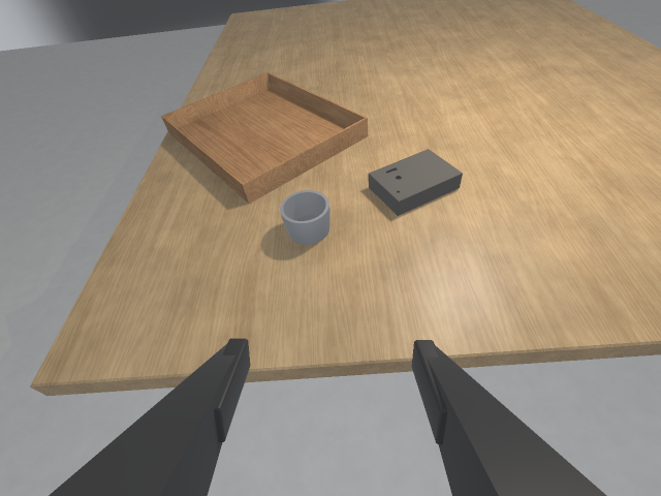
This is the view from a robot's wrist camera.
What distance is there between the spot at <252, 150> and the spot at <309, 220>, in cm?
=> 26
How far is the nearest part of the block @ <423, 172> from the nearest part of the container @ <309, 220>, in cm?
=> 8
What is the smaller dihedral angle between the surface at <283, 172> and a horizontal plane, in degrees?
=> 90
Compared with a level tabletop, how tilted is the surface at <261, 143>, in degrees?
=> 0
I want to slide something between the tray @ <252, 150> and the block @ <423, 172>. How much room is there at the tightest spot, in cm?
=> 10
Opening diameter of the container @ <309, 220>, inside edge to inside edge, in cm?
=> 5
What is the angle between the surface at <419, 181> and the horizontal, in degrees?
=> 0
